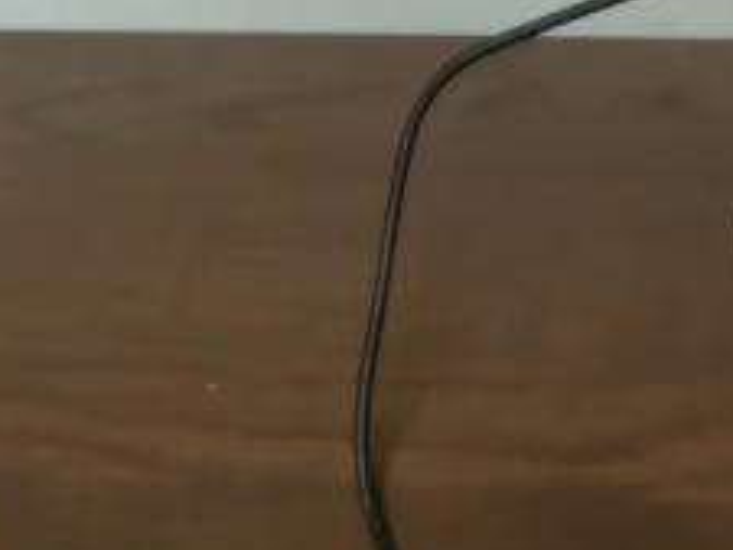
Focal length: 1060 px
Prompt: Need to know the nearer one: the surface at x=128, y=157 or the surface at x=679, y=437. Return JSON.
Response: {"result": "surface at x=679, y=437"}

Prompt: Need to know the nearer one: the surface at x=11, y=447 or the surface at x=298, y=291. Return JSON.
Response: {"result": "surface at x=11, y=447"}

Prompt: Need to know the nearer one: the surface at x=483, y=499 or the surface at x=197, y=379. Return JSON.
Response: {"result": "surface at x=483, y=499"}

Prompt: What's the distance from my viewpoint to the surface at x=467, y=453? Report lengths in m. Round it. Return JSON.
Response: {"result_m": 0.34}

